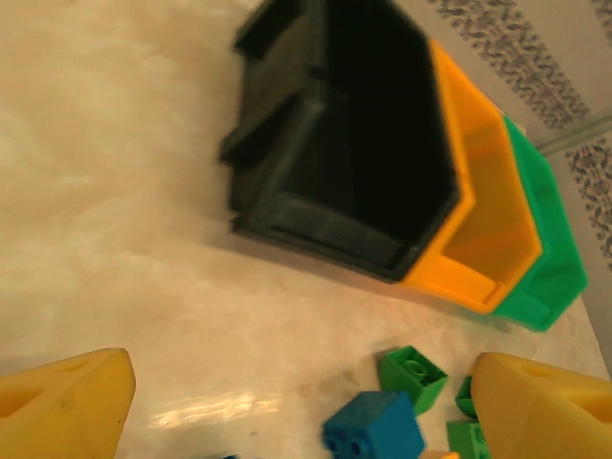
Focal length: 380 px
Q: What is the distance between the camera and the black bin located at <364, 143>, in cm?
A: 28.3 cm
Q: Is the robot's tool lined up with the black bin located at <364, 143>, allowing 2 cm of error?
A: no
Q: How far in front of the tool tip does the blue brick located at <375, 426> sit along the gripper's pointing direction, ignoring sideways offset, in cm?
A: 5.3 cm
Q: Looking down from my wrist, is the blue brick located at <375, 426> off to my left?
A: no
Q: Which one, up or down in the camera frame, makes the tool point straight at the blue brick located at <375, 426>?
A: down
